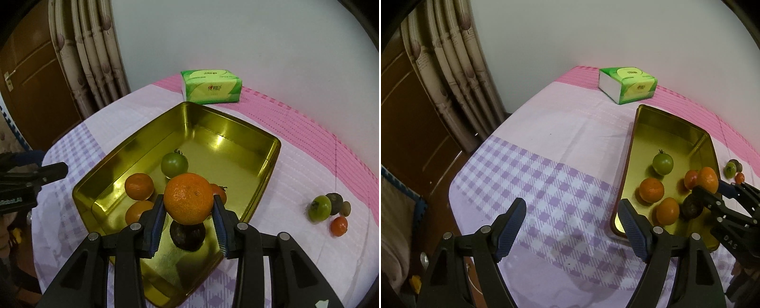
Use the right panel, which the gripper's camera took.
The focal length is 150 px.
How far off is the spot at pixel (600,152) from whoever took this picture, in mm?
approximately 240 mm
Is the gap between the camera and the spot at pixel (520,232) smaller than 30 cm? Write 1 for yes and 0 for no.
1
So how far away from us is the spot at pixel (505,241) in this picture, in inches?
approximately 2.7 in
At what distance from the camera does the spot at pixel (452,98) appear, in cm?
approximately 60.6 cm
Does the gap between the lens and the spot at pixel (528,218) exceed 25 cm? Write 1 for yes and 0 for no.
0
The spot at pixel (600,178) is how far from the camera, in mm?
approximately 213 mm
